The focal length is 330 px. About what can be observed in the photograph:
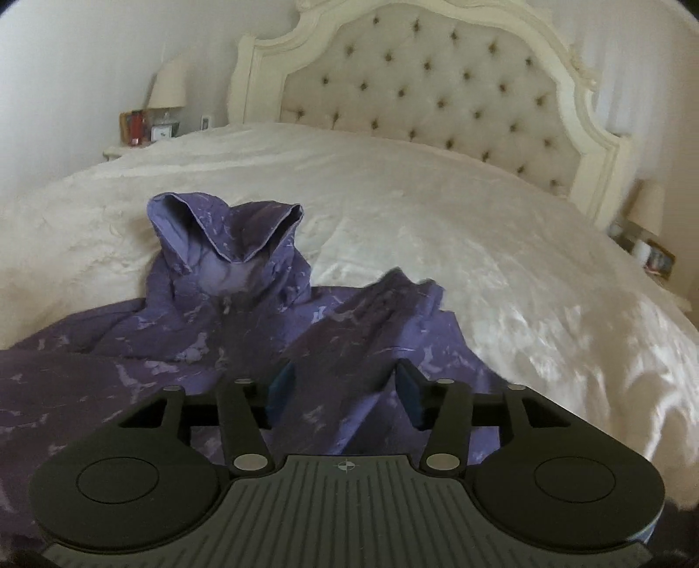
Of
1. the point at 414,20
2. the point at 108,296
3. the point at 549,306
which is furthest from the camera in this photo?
the point at 414,20

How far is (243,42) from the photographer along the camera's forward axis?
3.476 ft

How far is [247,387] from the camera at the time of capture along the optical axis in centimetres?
9.9

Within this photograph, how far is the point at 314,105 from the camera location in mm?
1158

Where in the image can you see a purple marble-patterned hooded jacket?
(245, 332)

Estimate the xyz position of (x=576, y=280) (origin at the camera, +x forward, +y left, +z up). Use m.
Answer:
(0.541, -0.473, 0.021)

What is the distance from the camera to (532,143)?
3.335 ft

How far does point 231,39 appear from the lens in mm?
1086

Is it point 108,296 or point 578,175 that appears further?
point 578,175

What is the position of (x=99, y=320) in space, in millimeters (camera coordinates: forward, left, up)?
(247, 240, -29)

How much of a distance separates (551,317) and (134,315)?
542 millimetres

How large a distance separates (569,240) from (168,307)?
2.976ft

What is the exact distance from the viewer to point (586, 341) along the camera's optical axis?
0.374m

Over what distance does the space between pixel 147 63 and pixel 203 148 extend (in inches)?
35.27

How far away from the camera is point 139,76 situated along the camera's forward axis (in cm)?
104.1

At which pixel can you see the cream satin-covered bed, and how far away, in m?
(437, 209), 0.710 m

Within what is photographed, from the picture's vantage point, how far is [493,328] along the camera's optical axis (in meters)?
0.382

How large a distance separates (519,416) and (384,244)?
0.455 meters

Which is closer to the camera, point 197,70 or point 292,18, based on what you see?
point 292,18
